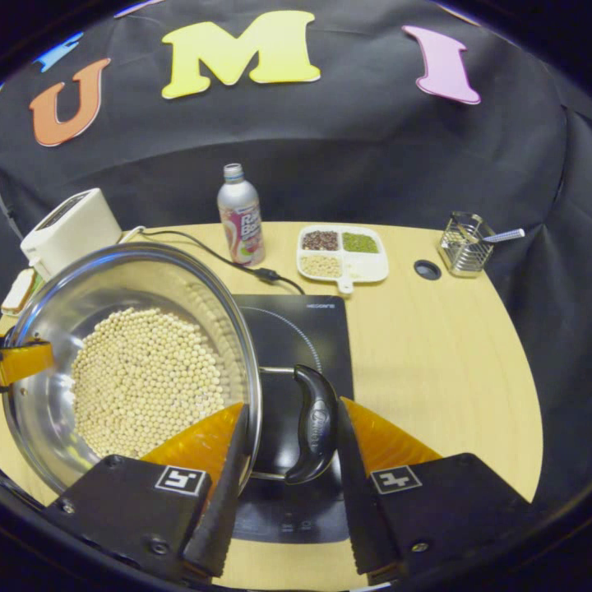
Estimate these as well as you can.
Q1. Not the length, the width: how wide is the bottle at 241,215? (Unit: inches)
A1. I'd estimate 2.4 inches.

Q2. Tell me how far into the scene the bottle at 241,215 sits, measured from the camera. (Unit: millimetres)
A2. That's 374 millimetres.

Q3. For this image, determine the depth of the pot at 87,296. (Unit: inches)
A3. Its depth is about 8.2 inches.

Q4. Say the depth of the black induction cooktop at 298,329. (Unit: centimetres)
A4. About 31.2 centimetres.

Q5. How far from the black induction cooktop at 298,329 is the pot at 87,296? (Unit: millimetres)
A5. About 238 millimetres.

